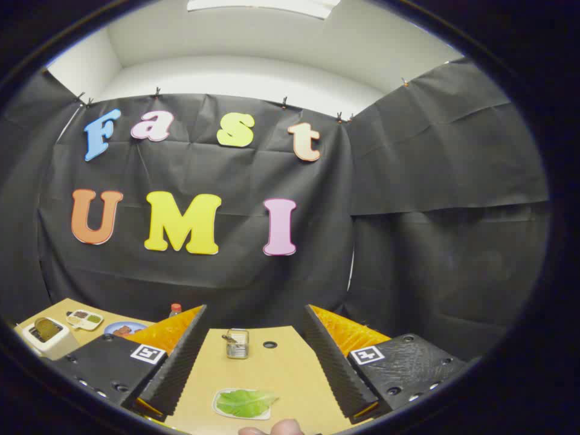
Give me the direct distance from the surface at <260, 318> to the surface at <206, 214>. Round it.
27 inches
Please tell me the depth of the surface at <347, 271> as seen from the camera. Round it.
40 inches
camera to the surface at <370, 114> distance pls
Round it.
37 inches
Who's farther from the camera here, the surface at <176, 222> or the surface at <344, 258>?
The surface at <344, 258>
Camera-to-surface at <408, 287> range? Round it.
26 inches
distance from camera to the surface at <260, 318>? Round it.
35 inches
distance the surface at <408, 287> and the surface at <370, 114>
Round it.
43 inches
